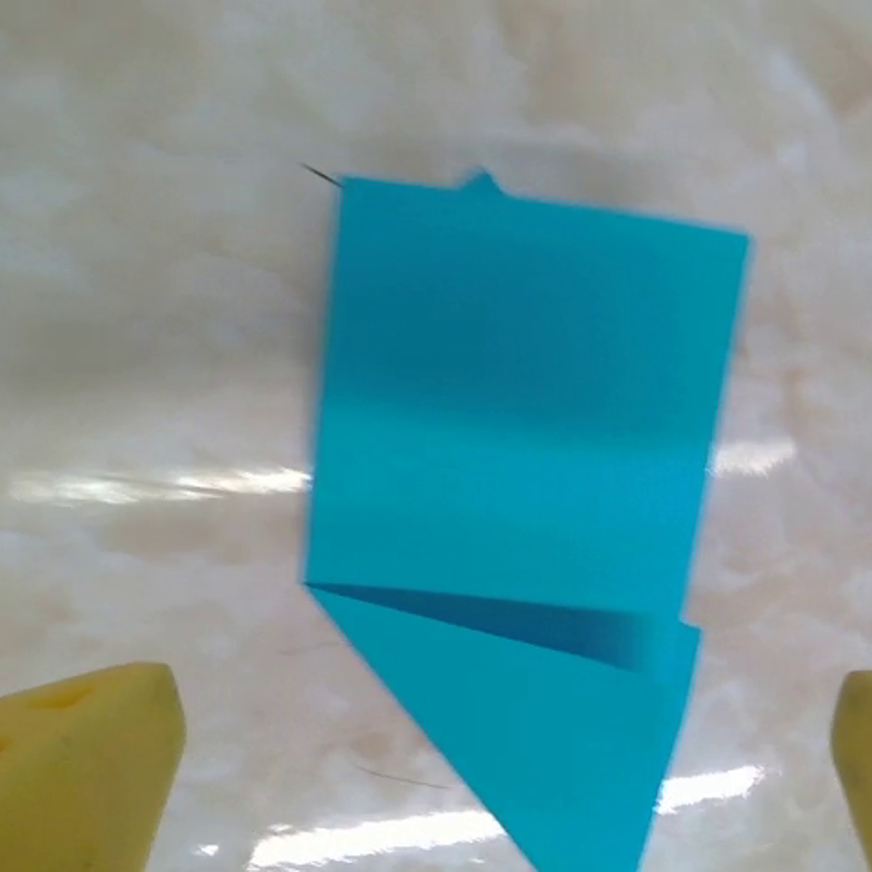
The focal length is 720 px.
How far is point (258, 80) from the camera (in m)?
0.173
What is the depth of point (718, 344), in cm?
19.8
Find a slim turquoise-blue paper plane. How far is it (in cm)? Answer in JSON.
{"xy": [527, 349], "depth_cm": 18.8}
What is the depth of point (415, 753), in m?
0.186
